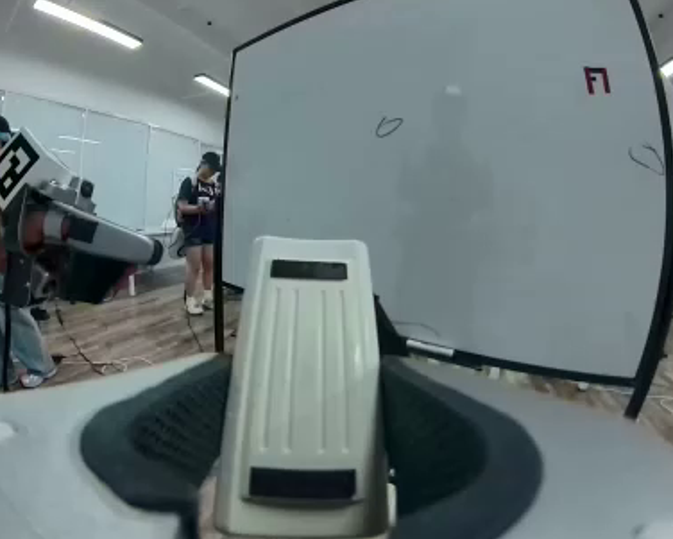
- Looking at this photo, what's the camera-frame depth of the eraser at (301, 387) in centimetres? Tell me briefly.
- 9 centimetres or so.
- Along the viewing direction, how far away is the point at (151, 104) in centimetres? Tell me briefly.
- Around 337 centimetres.
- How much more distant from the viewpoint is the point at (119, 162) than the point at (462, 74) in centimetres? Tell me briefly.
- The gap is 265 centimetres.
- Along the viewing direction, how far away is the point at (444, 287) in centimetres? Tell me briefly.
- The camera is 60 centimetres from the point at (444, 287).
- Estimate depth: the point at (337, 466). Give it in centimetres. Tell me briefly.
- Looks like 8 centimetres.
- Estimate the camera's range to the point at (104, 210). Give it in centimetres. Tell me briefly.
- Somewhere near 311 centimetres.
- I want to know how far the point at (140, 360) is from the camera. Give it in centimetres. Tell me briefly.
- 183 centimetres or so.
